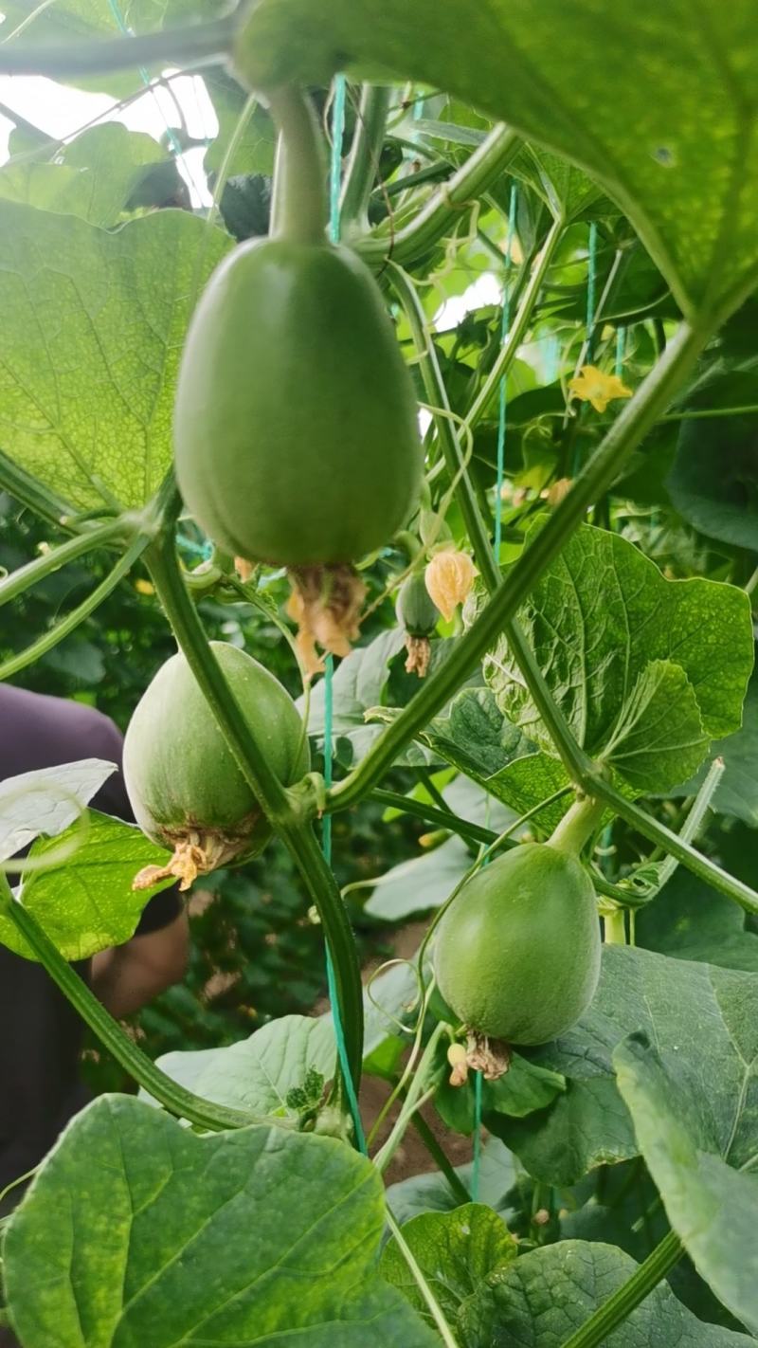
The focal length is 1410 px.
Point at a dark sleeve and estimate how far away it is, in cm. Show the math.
Position in the image: (124, 811)
Endpoints: (95, 715), (162, 928)
Apparent size = √((162 − 95)² + (928 − 715)²) = 223 px
True size ≈ 15.5 cm
Distance = focal length × true size ÷ apparent size = 1410 × 15.5 ÷ 223 = 98.0 cm
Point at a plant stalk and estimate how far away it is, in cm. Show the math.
Position in the image: (531, 561)
Endpoints: (341, 808), (709, 326)
Apparent size = √((709 − 341)² + (808 − 326)²) = 606 px
True size ≈ 15.4 cm
Distance = focal length × true size ÷ apparent size = 1410 × 15.4 ÷ 606 = 35.8 cm
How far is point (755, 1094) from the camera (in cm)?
46.1
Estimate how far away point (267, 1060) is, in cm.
63.5
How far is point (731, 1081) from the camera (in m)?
0.471
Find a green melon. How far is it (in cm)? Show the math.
Position in the image: (521, 945)
Endpoints: (497, 1037), (546, 843)
Apparent size = √((546 − 497)² + (1037 − 843)²) = 200 px
True size ≈ 6.5 cm
Distance = focal length × true size ÷ apparent size = 1410 × 6.5 ÷ 200 = 45.8 cm
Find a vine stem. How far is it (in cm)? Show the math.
Position in the image: (264, 786)
Endpoints: (167, 515), (357, 1085)
Apparent size = √((357 − 167)² + (1085 − 515)²) = 601 px
True size ≈ 17.4 cm
Distance = focal length × true size ÷ apparent size = 1410 × 17.4 ÷ 601 = 40.8 cm
